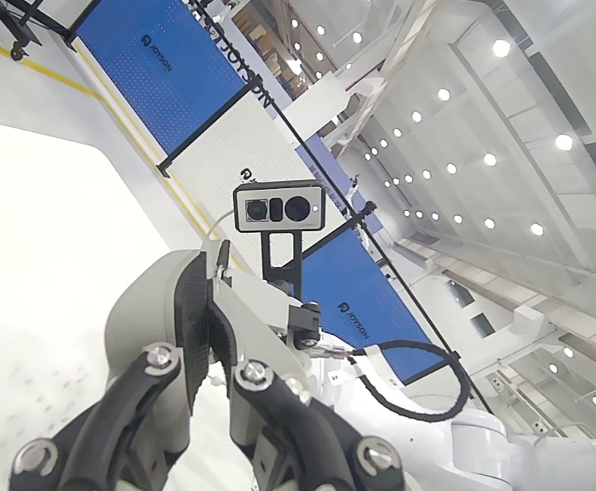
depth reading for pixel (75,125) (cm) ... 209
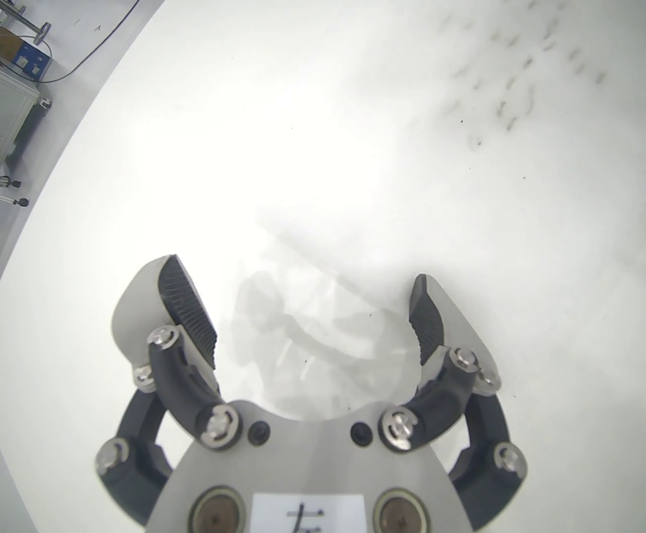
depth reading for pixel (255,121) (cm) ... 16
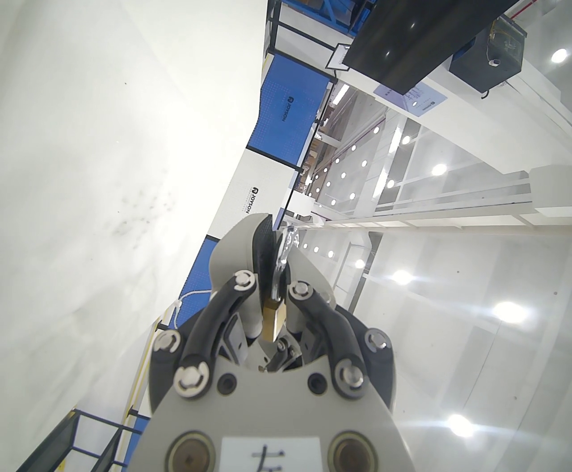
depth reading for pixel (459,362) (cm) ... 349
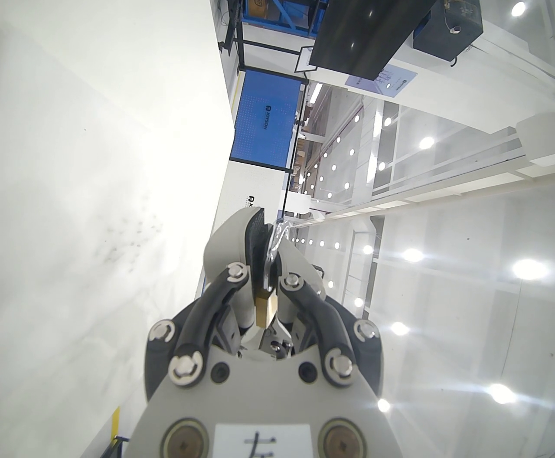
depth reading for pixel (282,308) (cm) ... 9
